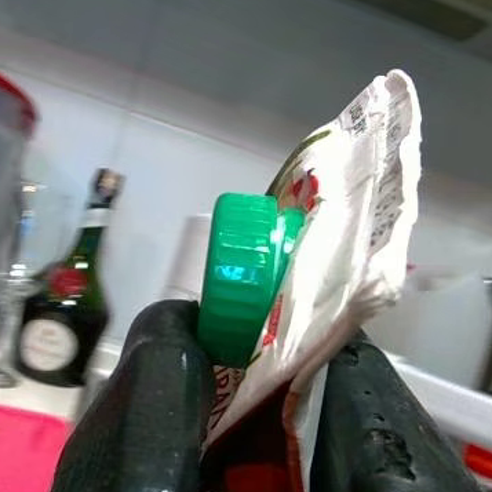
Prompt: To pass between the dark green bottle at pixel (66,314) and the green screw cap at pixel (250,237) without going around either, which side of the green screw cap at pixel (250,237) should the fingers skim past, right or left?
Response: left

Prompt: With only the camera's flash lighting them and equally reflective surfaces, which should I tell someone will look dimmer, the juice pouch or the dark green bottle at pixel (66,314)?
Response: the dark green bottle

Prompt: If both were the same real size, which would look bigger in the photo: the green screw cap at pixel (250,237) or the dark green bottle at pixel (66,314)?
Response: the green screw cap

Prompt: Is the pixel column number of the dark green bottle at pixel (66,314) lower than that of the image's centre column?
Response: yes

